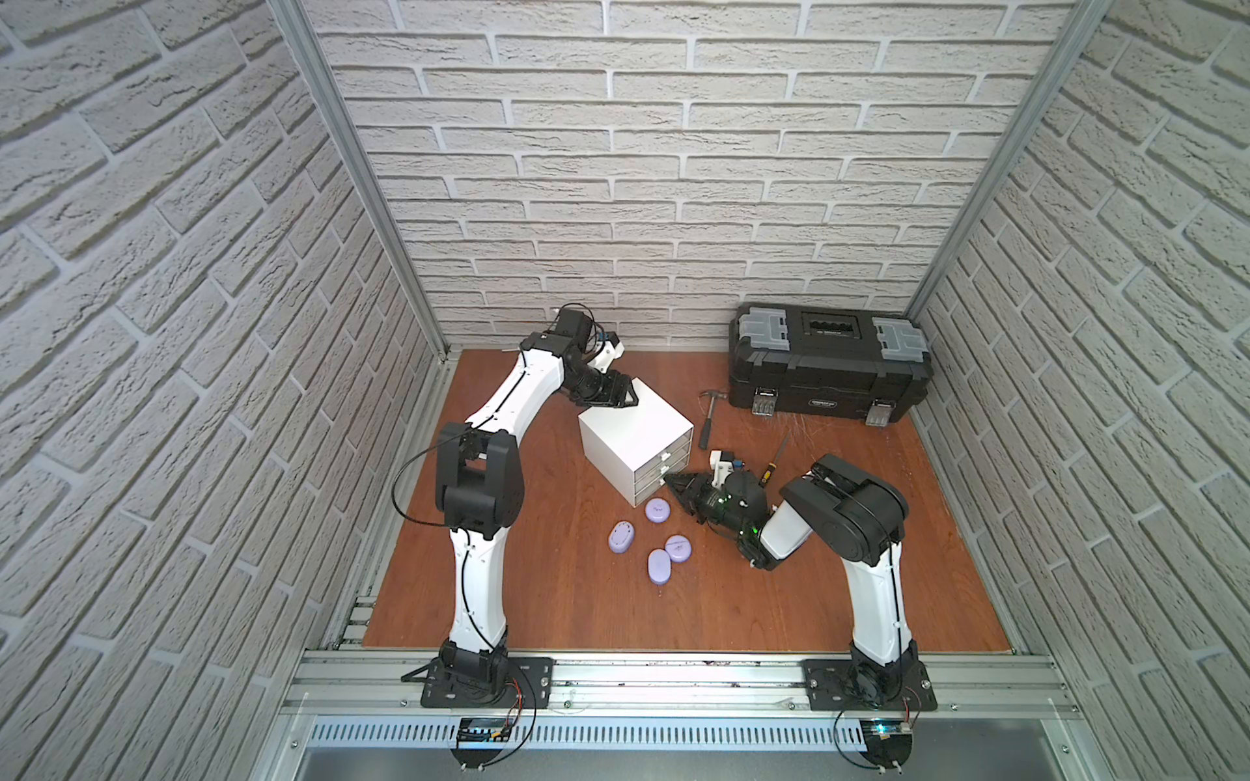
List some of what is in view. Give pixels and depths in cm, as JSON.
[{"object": "white drawer cabinet", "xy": [638, 447], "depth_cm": 87.1}, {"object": "steel claw hammer", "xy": [711, 396], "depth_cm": 112.0}, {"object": "aluminium frame rail", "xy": [586, 683], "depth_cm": 76.6}, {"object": "black plastic toolbox", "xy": [870, 366], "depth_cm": 96.6}]
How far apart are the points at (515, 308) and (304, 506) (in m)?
0.61
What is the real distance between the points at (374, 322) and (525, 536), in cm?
53.2
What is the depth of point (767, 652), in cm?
79.5
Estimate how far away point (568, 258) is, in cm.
106.1
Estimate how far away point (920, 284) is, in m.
1.10
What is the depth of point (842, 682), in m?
0.75
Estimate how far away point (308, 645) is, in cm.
78.8
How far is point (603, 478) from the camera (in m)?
0.99
